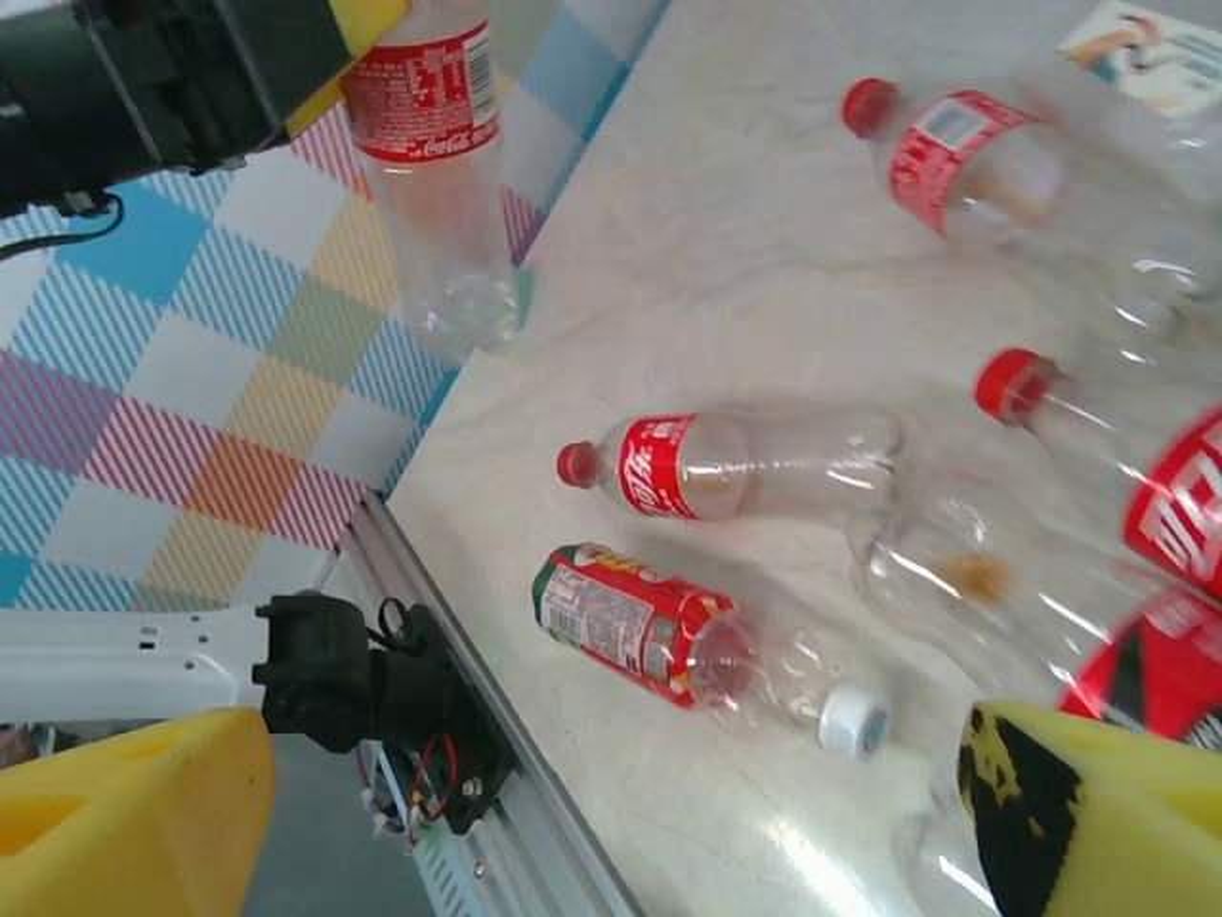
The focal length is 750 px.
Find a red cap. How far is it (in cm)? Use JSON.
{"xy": [1016, 381], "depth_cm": 29.9}
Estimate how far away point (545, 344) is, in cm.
65.6
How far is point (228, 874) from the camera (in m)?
0.084
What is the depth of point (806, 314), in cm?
45.1
